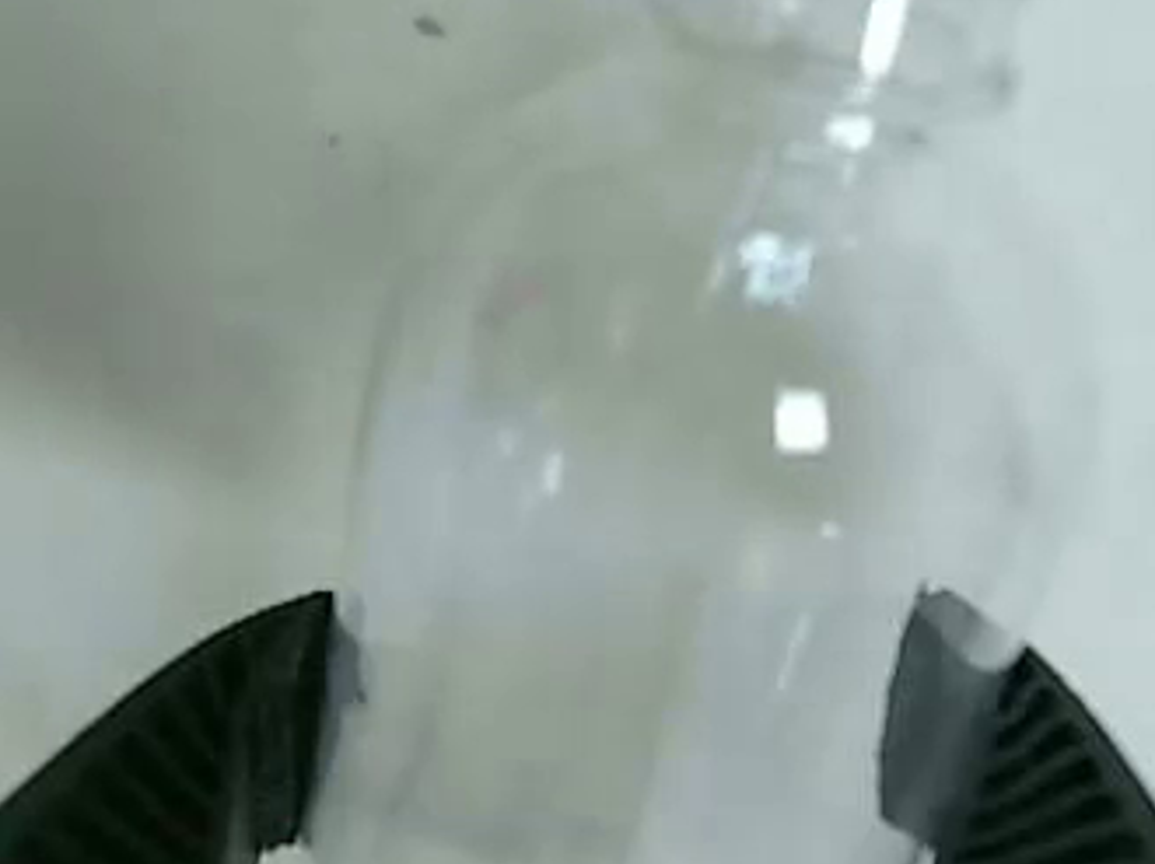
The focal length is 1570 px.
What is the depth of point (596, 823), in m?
0.14
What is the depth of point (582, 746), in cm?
13.6
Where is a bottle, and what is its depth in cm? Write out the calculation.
Position in the image: (722, 411)
Edge pixels: (354, 522), (1024, 613)
Apparent size = √((1024 − 354)² + (613 − 522)²) = 676 px
Physical size ≈ 5.6 cm
Distance from the camera = focal length × physical size ÷ apparent size = 1570 × 5.6 ÷ 676 = 13.0 cm
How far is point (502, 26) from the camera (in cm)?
11.4
